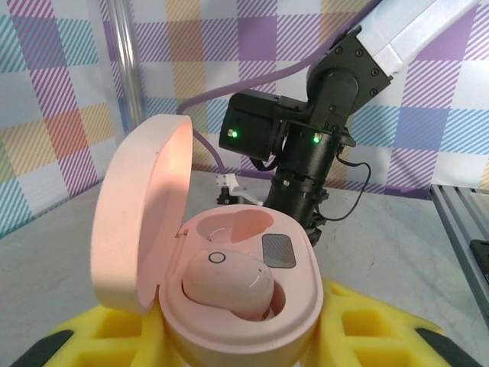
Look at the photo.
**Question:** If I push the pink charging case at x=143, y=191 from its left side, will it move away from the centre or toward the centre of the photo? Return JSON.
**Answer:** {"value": "toward the centre"}

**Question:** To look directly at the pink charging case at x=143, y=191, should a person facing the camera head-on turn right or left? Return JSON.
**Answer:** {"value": "right"}

